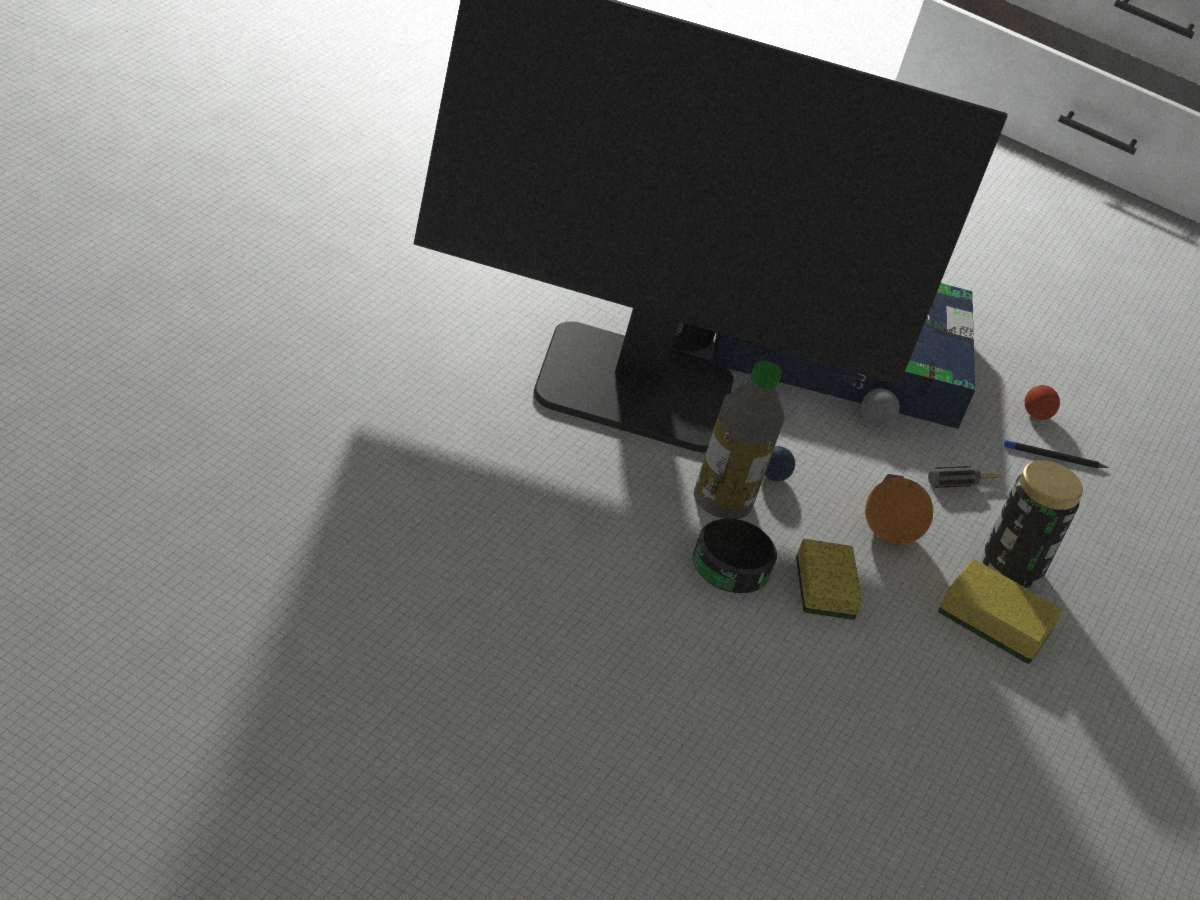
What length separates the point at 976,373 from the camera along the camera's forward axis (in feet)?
8.086

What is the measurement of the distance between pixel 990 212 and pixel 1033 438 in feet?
1.690

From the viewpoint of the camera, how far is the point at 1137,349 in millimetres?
2591

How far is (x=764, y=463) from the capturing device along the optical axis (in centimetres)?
210.3

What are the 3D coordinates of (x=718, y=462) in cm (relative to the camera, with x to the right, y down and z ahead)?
(12.7, 1.3, 210.3)

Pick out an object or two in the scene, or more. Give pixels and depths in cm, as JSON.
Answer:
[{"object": "ball", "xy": [1042, 402], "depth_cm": 238.7}, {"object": "pencil", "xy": [1053, 454], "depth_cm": 235.6}]

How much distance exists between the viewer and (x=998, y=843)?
6.113 feet

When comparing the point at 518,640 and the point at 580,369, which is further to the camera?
the point at 580,369

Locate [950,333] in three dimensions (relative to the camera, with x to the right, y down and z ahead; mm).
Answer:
(430, -143, 2408)

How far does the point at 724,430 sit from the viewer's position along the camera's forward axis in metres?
2.081

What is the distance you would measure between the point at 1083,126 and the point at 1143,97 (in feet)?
0.302

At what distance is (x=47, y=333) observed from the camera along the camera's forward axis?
2.129 metres

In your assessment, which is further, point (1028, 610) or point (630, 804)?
point (1028, 610)

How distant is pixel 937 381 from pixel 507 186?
571mm

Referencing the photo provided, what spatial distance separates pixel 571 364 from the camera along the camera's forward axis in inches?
89.62

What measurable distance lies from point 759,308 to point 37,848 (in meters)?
0.981

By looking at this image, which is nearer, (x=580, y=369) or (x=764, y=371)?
(x=764, y=371)

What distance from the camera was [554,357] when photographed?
2280mm
